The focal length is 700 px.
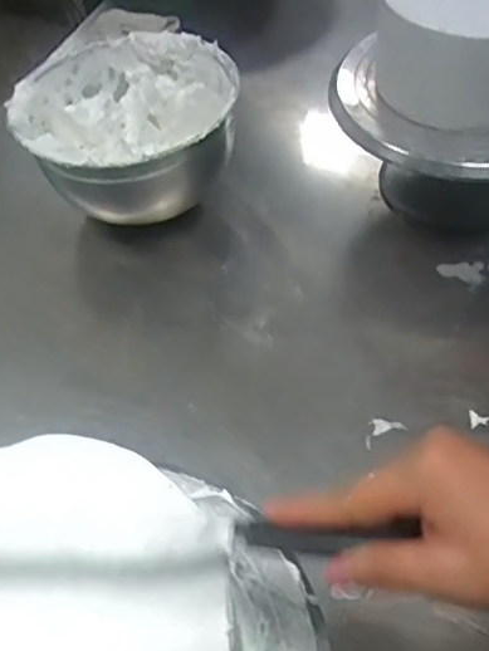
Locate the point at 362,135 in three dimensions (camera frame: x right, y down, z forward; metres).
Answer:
(0.116, -0.187, 0.693)

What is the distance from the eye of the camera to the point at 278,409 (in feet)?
2.14

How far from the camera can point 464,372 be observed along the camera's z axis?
0.65m

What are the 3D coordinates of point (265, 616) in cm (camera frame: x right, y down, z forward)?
(1.3, 17.4, 41.4)

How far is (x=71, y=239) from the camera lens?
0.81 meters

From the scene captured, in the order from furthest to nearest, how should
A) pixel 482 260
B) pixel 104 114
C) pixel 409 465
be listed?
pixel 104 114, pixel 482 260, pixel 409 465

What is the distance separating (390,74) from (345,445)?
0.38 meters

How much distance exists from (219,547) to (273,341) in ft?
1.34

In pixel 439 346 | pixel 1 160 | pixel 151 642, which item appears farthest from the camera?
pixel 1 160

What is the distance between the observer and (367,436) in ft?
2.09

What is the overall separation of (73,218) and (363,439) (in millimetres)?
425

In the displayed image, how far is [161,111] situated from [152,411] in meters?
0.38

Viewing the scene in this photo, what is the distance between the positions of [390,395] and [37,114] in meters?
0.50

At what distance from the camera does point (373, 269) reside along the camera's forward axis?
2.392ft

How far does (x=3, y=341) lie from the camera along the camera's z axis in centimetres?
74.0

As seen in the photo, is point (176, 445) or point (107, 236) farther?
point (107, 236)

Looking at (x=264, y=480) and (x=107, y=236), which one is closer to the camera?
(x=264, y=480)

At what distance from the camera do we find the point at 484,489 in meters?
0.27

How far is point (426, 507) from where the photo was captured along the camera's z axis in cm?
27.4

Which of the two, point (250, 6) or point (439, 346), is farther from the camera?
point (250, 6)

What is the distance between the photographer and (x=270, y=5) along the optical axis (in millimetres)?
1147

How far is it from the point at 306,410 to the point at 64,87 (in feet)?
1.58

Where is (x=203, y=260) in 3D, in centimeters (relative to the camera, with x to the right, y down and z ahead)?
(-4.7, -7.3, 80.5)
